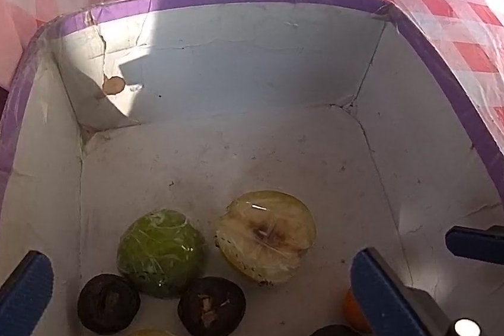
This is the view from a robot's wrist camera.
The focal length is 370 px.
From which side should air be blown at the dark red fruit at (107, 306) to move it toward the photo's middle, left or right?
left
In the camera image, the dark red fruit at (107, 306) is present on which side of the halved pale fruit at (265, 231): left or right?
left
